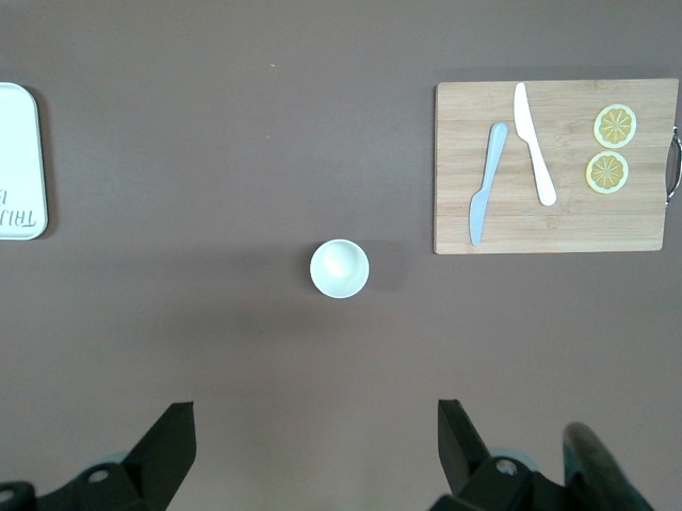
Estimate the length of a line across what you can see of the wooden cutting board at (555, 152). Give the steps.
Real size ≈ 24.4 cm
Edges: (554, 80), (557, 252)
Apparent size = √((557 - 554)² + (252 - 80)²) = 172 px
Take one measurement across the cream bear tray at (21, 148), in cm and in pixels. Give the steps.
Real size ≈ 21.6 cm
Edges: (24, 87), (24, 240)
Apparent size = 240 - 87 = 153 px
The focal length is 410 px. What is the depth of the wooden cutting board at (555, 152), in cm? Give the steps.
Distance = focal length · real size / apparent size = 410 · 24.4 / 172 = 58.2 cm
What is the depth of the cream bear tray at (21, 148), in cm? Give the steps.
Distance = focal length · real size / apparent size = 410 · 21.6 / 153 = 57.9 cm
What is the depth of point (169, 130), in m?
0.589
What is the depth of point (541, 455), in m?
0.661
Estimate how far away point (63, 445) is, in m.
0.656
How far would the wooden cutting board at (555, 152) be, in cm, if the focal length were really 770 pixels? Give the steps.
Distance = focal length · real size / apparent size = 770 · 24.4 / 172 = 109.2 cm
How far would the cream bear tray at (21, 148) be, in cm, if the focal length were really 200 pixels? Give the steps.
Distance = focal length · real size / apparent size = 200 · 21.6 / 153 = 28.2 cm
